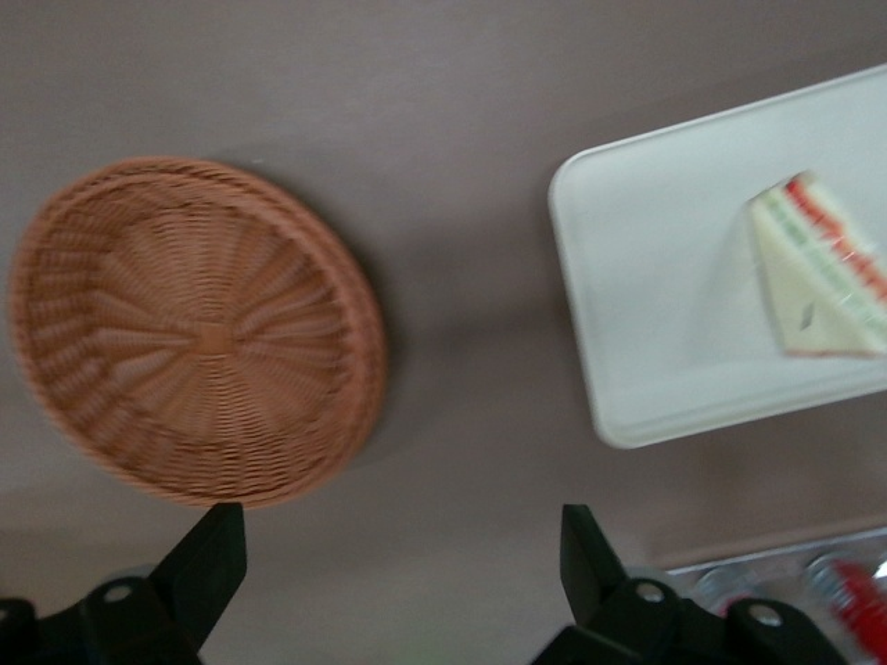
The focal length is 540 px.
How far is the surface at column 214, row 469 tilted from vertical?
~37 degrees

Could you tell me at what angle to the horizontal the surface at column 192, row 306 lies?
~2 degrees

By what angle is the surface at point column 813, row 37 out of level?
~0 degrees

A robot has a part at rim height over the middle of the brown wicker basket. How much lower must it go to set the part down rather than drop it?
~0.050 m

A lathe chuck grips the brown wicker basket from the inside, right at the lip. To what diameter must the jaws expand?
~0.271 m

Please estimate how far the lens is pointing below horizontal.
~71 degrees

